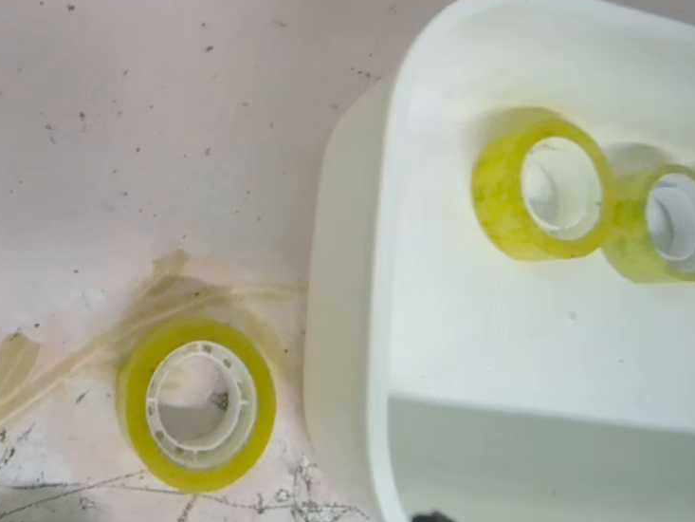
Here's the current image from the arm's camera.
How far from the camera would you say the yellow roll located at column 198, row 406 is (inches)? 8.3 in.
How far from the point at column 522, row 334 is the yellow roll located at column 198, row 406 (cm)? 12.8 cm.
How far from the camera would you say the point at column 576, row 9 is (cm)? 21.0 cm.
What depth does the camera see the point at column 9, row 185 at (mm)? 184 mm.
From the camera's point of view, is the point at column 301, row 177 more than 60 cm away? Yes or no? No.
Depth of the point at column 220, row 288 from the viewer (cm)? 21.8 cm.
